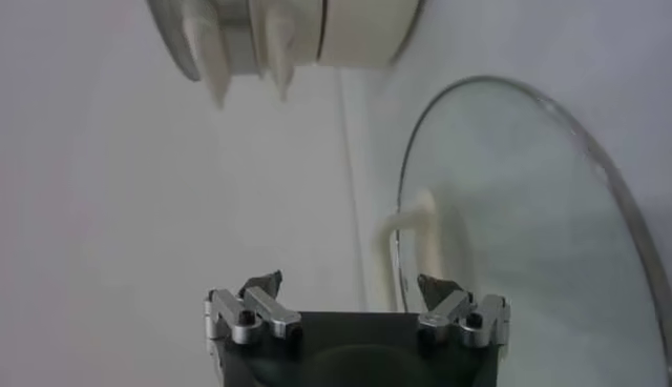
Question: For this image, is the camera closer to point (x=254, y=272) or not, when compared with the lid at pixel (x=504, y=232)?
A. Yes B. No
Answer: B

